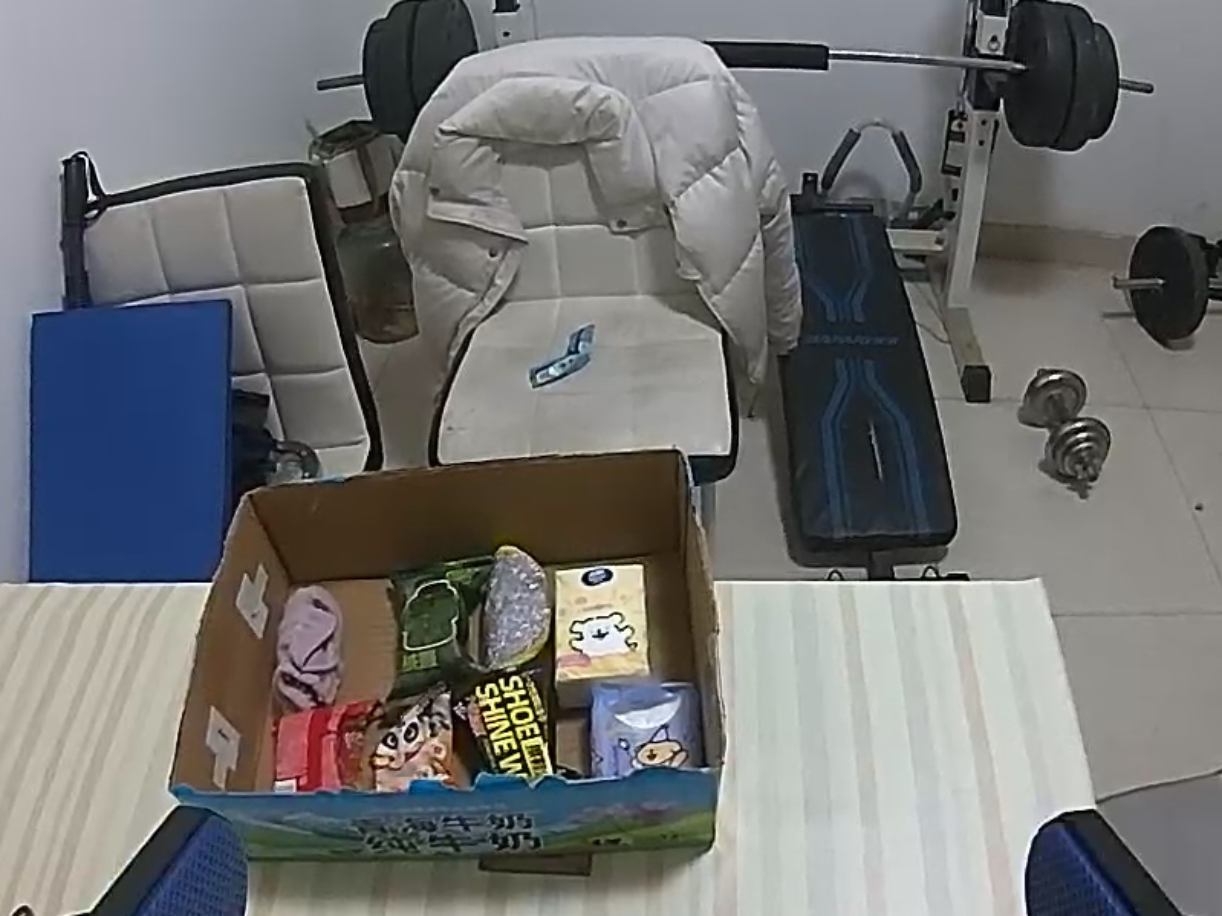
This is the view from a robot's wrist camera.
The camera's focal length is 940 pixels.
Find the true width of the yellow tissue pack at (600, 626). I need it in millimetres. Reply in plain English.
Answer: The breadth of the yellow tissue pack at (600, 626) is about 61 millimetres.
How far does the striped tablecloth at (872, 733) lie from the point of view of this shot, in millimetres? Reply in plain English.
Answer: The estimated depth of the striped tablecloth at (872, 733) from the camera is 618 millimetres.
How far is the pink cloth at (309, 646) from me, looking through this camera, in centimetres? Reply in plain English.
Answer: The z-distance from the camera to the pink cloth at (309, 646) is 62.8 centimetres.
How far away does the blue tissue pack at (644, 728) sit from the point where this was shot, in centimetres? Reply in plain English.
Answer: From where the picture was taken, the blue tissue pack at (644, 728) is about 58.6 centimetres away.
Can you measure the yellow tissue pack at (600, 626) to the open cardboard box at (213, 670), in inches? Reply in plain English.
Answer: The yellow tissue pack at (600, 626) and the open cardboard box at (213, 670) are 10.3 inches apart.
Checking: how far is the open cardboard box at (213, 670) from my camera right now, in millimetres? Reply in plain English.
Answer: The camera is separated from the open cardboard box at (213, 670) by 578 millimetres.
